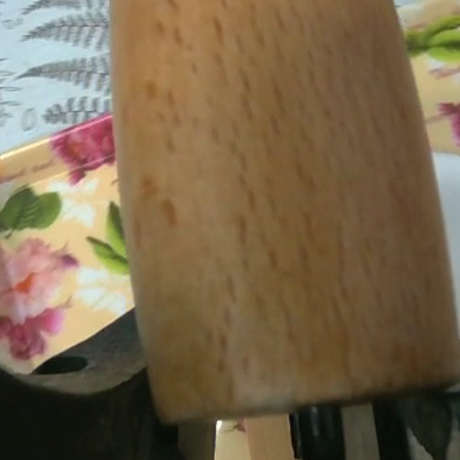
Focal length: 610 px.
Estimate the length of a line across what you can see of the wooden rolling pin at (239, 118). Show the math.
Actual span ≈ 3.5 cm
Endpoints: (117, 136), (417, 94)
Apparent span = √((417 - 117)² + (136 - 94)²) = 303 px
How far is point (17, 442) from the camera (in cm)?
4.0
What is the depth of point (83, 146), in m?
0.234
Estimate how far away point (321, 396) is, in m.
0.057
